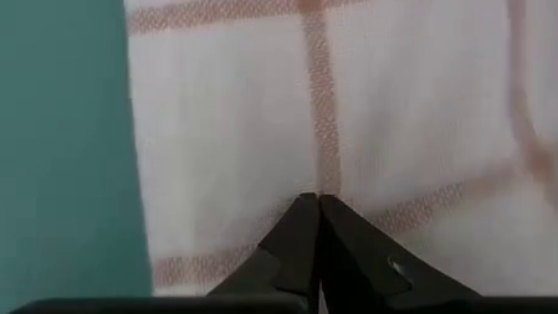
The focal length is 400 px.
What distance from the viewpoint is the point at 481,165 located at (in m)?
0.107

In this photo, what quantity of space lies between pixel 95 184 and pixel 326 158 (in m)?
0.057

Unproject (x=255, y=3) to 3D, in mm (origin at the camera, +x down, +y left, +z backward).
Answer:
(-39, 6, -100)

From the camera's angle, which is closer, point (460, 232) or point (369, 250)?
point (369, 250)

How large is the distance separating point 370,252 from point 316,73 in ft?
0.161

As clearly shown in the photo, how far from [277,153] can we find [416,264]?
1.77 inches

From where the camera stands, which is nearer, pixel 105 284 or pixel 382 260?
pixel 382 260

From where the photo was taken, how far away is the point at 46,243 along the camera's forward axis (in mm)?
99

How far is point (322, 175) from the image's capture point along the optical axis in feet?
0.338

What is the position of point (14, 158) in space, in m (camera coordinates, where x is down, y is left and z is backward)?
(0.000, 0.065, -0.098)

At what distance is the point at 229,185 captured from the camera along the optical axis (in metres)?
0.099

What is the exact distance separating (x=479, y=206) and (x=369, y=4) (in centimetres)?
6.1

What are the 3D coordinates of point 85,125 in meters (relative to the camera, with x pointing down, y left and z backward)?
(-0.008, 0.047, -0.097)

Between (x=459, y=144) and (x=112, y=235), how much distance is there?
91 mm

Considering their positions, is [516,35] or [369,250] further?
[516,35]

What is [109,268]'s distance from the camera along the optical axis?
3.88 inches

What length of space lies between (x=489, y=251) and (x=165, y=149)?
0.290ft

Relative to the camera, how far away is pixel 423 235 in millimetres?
104

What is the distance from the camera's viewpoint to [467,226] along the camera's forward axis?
0.106 meters

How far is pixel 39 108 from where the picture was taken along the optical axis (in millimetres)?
98

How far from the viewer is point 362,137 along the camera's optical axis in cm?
10.4
